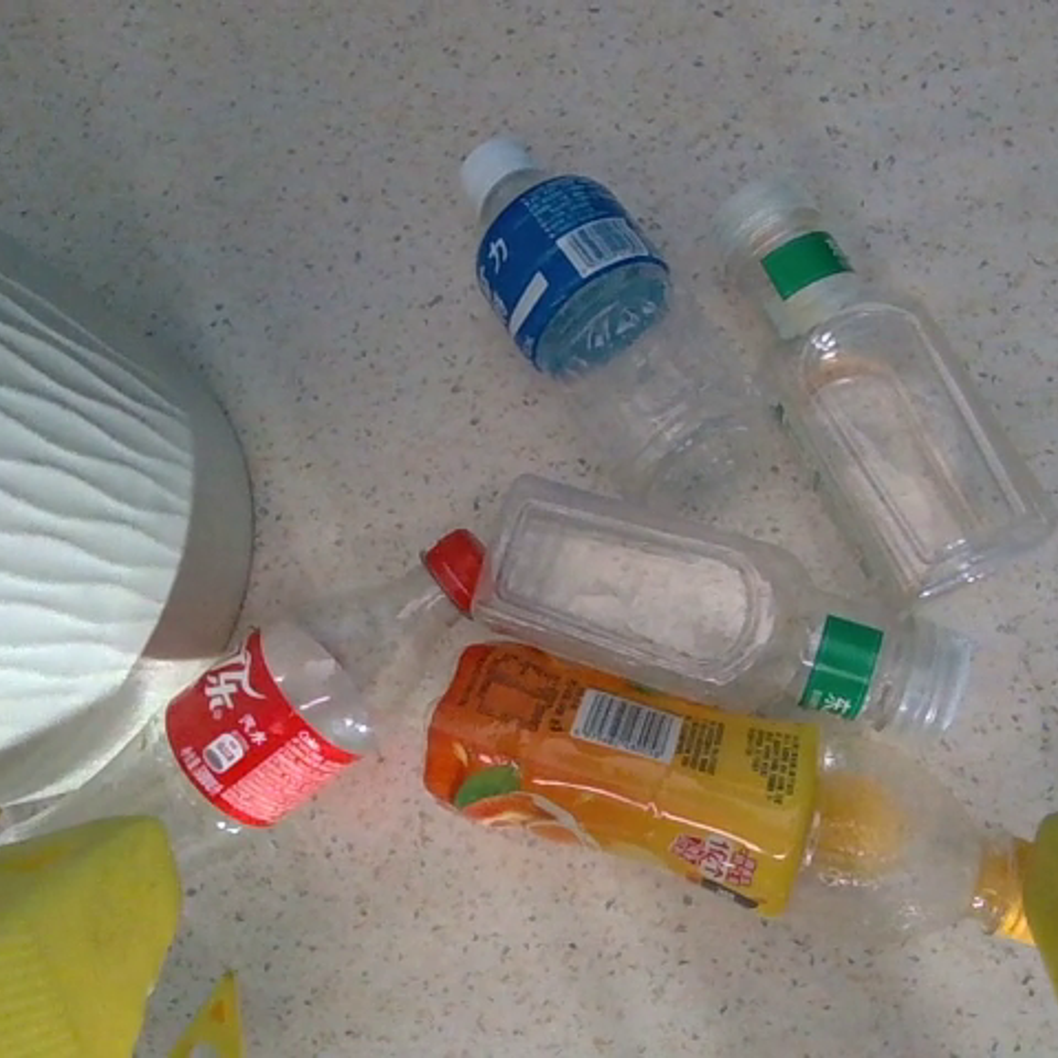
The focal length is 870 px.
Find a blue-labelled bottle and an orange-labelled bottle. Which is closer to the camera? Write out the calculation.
Blue-labelled bottle: at (571, 276), depth ~ 30.3 cm
Orange-labelled bottle: at (638, 772), depth ~ 27.0 cm
Depths: 27.0 < 30.3
Answer: orange-labelled bottle
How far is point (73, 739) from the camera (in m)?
0.319
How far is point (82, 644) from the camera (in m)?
0.295
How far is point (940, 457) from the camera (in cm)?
27.6
